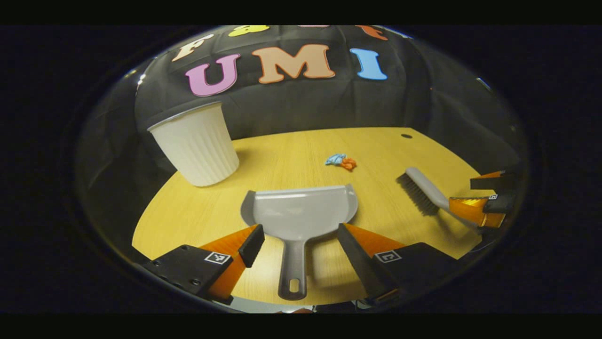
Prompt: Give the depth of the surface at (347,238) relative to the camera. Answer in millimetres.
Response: Roughly 114 mm.

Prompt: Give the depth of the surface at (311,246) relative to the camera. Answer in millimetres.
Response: Roughly 202 mm.

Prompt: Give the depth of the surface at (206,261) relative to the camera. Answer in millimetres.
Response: Roughly 61 mm.

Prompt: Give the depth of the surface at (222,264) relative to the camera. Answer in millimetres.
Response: Roughly 62 mm.

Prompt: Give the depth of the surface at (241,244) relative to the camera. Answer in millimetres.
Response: Roughly 97 mm.

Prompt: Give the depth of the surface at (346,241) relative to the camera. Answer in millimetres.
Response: Roughly 114 mm.

